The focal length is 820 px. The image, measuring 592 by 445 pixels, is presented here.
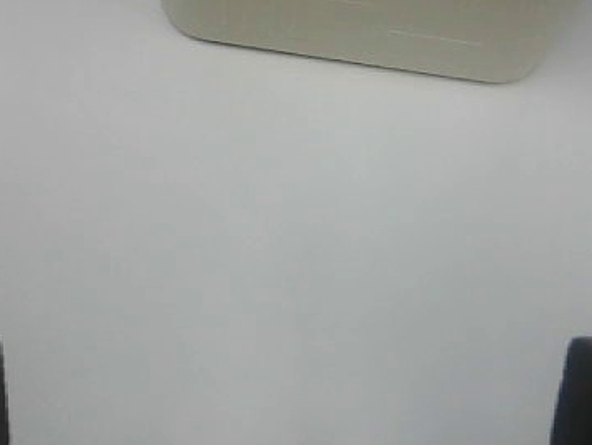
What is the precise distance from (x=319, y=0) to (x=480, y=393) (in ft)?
0.668

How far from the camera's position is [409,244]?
40.6 centimetres

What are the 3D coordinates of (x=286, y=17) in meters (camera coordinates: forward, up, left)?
(0.426, 0.107, 0.005)

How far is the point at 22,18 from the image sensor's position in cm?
45.4

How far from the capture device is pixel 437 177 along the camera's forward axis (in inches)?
16.87

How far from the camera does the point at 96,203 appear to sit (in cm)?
40.1

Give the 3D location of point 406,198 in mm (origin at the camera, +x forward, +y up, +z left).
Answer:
(420, 12, -56)

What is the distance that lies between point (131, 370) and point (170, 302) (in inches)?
1.40

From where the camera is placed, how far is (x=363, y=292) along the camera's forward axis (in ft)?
1.282

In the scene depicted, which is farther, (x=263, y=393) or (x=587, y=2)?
(x=587, y=2)

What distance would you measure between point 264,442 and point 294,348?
4.4 centimetres

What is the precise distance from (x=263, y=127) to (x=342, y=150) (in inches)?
1.72

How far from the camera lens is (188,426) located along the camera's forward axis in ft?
1.157

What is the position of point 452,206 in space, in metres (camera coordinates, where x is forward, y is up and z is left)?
(0.420, 0.008, -0.079)

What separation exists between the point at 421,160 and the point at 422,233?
44 mm

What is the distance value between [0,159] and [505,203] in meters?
0.255

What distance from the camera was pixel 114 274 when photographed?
383mm

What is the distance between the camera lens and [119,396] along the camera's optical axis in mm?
356

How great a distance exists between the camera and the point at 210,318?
1.237 feet

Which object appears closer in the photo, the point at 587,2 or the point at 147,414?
the point at 147,414
